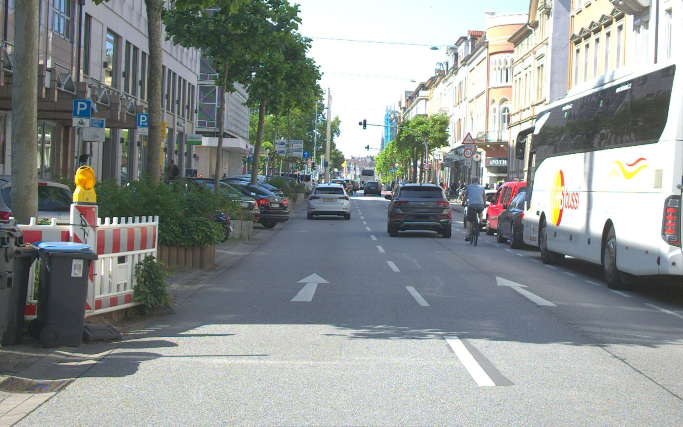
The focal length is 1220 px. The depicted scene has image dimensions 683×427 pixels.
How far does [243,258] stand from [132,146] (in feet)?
126

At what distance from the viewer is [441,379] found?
9.68 meters

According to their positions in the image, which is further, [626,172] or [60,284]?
[626,172]

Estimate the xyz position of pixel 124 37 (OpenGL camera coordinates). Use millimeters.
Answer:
(-10532, 8377, -59872)

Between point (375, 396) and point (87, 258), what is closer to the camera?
point (375, 396)

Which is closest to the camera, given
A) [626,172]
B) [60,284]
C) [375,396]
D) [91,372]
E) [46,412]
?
[46,412]

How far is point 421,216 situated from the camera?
1345 inches

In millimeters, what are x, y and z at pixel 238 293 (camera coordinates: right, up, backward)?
(-1382, -1139, -16707)

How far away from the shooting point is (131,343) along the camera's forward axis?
37.8 ft

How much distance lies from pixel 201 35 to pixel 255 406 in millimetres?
24389

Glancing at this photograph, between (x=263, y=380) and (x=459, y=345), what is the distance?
9.04 ft

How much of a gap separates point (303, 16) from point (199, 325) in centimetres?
1972

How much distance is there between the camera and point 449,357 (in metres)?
10.8

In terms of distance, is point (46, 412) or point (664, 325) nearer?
point (46, 412)

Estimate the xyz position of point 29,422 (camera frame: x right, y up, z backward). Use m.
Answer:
(-1.97, -1.35, -7.75)

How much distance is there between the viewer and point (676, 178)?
16.3 metres

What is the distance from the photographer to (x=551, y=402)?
340 inches

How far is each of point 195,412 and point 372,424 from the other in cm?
119

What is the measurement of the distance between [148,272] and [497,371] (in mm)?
4795

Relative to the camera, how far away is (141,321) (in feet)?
43.7

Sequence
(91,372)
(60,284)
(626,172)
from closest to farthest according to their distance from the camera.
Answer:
1. (91,372)
2. (60,284)
3. (626,172)

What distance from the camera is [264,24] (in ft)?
106

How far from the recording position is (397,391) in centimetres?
912
